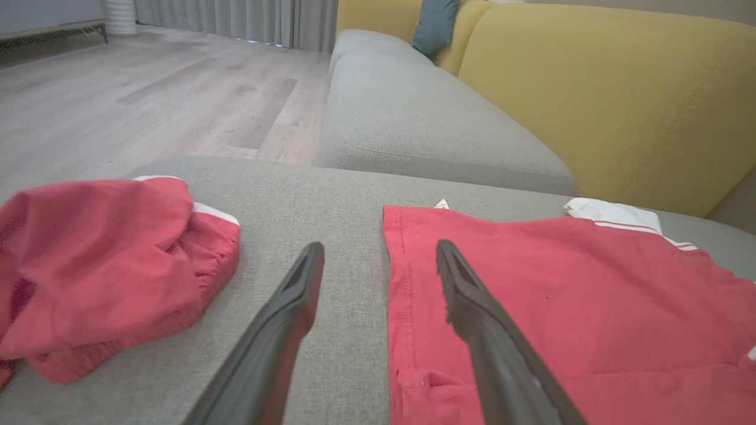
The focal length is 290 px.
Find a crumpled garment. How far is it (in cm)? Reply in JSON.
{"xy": [101, 266], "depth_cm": 13.9}
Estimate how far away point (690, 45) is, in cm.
48.3
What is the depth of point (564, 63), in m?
0.761
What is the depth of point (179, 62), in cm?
197.6
